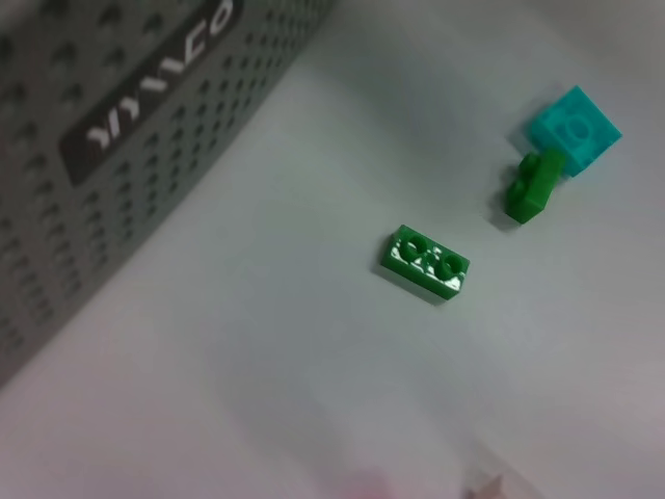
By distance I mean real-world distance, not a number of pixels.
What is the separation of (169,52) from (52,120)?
3.1 cm

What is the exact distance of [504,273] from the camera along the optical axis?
0.860ft

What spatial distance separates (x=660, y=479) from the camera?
24.9 centimetres

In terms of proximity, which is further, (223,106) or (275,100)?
(275,100)

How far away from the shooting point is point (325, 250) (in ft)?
0.794

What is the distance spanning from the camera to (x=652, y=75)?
32.8 cm

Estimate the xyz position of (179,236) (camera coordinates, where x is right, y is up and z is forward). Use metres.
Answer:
(-0.053, 0.006, 0.227)

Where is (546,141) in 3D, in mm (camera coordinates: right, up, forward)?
(98, 50, 283)

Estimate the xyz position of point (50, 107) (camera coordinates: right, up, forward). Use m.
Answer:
(-0.044, 0.023, 0.102)

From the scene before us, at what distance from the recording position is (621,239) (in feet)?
0.938

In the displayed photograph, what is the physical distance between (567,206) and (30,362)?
0.734 ft

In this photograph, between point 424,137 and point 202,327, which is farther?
point 424,137

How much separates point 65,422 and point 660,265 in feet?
0.825

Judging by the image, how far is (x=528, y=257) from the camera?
268 millimetres

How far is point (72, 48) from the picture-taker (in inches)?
3.80

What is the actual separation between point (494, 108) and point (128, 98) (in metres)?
0.206

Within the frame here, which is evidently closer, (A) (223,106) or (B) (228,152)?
(A) (223,106)

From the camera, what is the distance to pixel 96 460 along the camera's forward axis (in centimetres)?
19.6

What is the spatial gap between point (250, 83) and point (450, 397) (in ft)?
0.436

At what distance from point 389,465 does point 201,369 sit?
0.240 ft

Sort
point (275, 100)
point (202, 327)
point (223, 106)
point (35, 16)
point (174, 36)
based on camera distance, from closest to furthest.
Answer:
point (35, 16) < point (174, 36) < point (223, 106) < point (202, 327) < point (275, 100)

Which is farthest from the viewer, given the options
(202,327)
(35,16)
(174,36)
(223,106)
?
(202,327)

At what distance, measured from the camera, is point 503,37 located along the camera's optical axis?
1.006 ft
